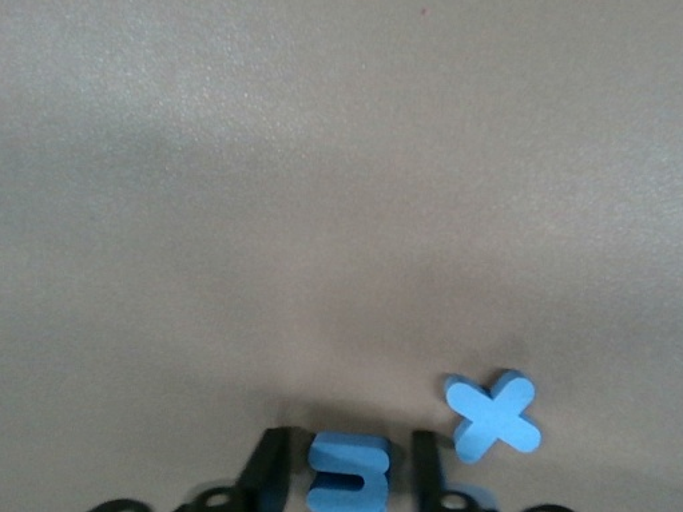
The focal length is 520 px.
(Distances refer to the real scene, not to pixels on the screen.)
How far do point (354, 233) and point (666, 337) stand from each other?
0.091 meters

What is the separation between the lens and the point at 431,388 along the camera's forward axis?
14.6cm

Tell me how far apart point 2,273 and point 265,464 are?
0.098m

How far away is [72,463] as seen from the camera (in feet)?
0.538

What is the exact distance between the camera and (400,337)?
0.479 ft

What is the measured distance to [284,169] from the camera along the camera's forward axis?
0.146 meters

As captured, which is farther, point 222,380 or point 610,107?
point 222,380

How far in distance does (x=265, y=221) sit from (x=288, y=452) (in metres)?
0.069

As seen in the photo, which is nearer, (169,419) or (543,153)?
(543,153)

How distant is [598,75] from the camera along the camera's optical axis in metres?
0.131

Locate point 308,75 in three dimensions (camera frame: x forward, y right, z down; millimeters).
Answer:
(142, -9, -48)

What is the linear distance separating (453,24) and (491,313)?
7.7 centimetres

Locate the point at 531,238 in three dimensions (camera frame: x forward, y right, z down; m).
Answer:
(0.138, 0.052, -0.005)

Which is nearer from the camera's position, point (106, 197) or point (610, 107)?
point (610, 107)

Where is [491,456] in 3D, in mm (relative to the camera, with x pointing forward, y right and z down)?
(146, 44, 59)

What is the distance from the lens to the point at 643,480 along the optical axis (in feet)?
0.459

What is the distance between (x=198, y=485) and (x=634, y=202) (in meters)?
0.151

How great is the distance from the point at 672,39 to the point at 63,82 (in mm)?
163

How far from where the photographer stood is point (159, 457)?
0.160 m

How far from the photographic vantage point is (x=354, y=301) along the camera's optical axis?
0.481 feet

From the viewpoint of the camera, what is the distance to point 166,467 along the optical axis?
16.0 centimetres
